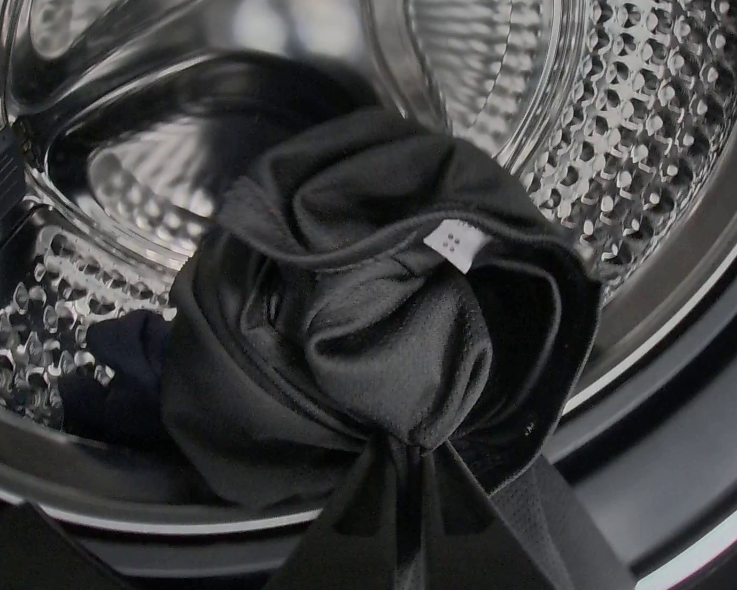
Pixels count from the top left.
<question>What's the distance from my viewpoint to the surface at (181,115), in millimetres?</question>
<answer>About 155 millimetres</answer>
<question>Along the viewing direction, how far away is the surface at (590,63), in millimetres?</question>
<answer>About 155 millimetres</answer>
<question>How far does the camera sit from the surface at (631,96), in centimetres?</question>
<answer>About 14 centimetres</answer>
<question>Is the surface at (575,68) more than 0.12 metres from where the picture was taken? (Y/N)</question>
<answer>Y</answer>
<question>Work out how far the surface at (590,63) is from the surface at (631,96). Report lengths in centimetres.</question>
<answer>About 5 centimetres</answer>
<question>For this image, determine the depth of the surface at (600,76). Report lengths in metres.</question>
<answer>About 0.15 metres</answer>
